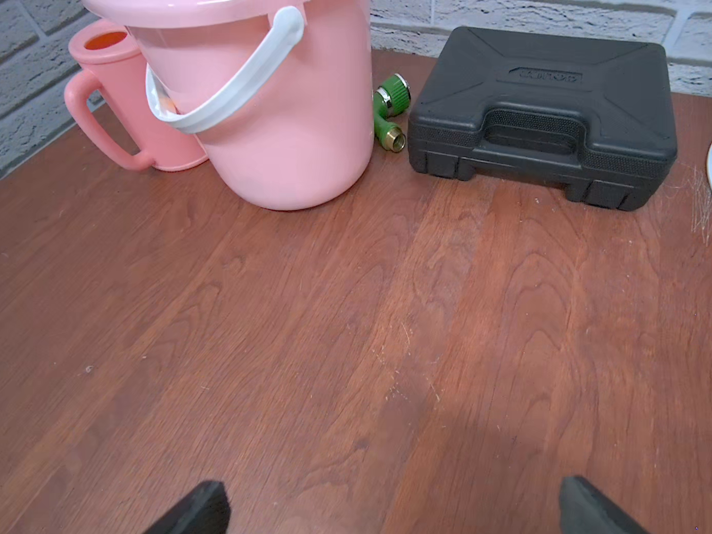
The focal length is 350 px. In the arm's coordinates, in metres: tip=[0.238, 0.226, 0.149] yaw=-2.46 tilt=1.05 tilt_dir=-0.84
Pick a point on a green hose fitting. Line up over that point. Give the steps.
Green hose fitting: pixel (391, 97)
Where the gripper would land: (416, 529)
Offset right in the picture ≈ -0.018 m
Offset up in the picture ≈ 0.407 m
Picture right, in the arm's axes = (cos(yaw), sin(yaw)) = (cos(-2.46), sin(-2.46)) = (-0.777, -0.630)
Picture up, in the arm's axes = (-sin(yaw), cos(yaw)) = (0.630, -0.777)
Move = offset right × picture right + offset up × picture up = -0.018 × (-0.777, -0.630) + 0.407 × (0.630, -0.777) = (0.270, -0.305) m
Goal = tip + move = (0.238, 0.226) + (0.270, -0.305) = (0.508, -0.079) m
Length of the move = √(0.270² + (-0.305)²) = 0.407 m
Lined up already (within 0.02 m)? 0.407 ≥ 0.02, so no
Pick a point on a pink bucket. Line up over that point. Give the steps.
Pink bucket: pixel (258, 69)
Where the gripper would land: (416, 529)
Offset right in the picture ≈ -0.090 m
Offset up in the picture ≈ 0.230 m
Picture right, in the arm's axes = (cos(yaw), sin(yaw)) = (cos(-2.46), sin(-2.46)) = (-0.777, -0.630)
Picture up, in the arm's axes = (-sin(yaw), cos(yaw)) = (0.630, -0.777)
Move = offset right × picture right + offset up × picture up = -0.090 × (-0.777, -0.630) + 0.230 × (0.630, -0.777) = (0.215, -0.122) m
Goal = tip + move = (0.238, 0.226) + (0.215, -0.122) = (0.453, 0.104) m
Length of the move = √(0.215² + (-0.122)²) = 0.247 m
Lined up already (within 0.02 m)? 0.247 ≥ 0.02, so no
